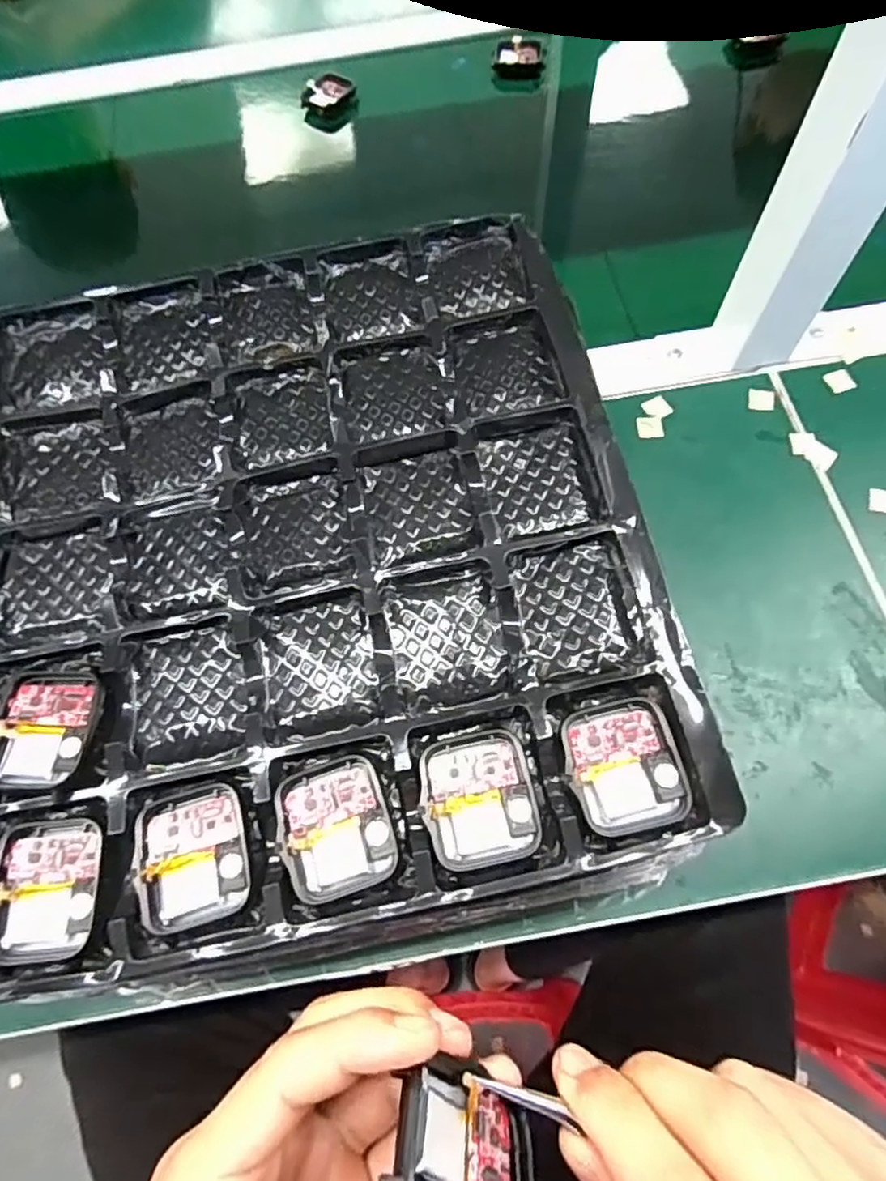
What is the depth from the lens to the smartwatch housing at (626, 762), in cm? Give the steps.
Opposite edges: (609, 707), (641, 832)
Physical size parallel to the image plane ≈ 4.5 cm
Size in pixels = √((641 - 609)² + (832 - 707)²) = 129 px
Focal length ≈ 620 px
Distance from the camera = focal length × physical size / size in pixels = 620 × 4.5 / 129 = 21.6 cm
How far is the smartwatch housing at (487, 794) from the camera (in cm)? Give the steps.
Opposite edges: (461, 741), (490, 867)
Physical size parallel to the image plane ≈ 4.4 cm
Size in pixels = √((490 - 461)² + (867 - 741)²) = 129 px
Distance from the camera = focal length × physical size / size in pixels = 620 × 4.4 / 129 = 21.1 cm
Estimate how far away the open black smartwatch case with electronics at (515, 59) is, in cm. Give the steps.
Opposite edges: (492, 60), (545, 60)
Physical size parallel to the image plane ≈ 4.8 cm
Size in pixels = 545 - 492 = 53 px
Distance from the camera = focal length × physical size / size in pixels = 620 × 4.8 / 53 = 56.2 cm
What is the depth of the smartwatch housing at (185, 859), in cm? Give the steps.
Opposite edges: (191, 794), (191, 930)
Physical size parallel to the image plane ≈ 4.6 cm
Size in pixels = 930 - 794 = 136 px
Distance from the camera = focal length × physical size / size in pixels = 620 × 4.6 / 136 = 21.0 cm
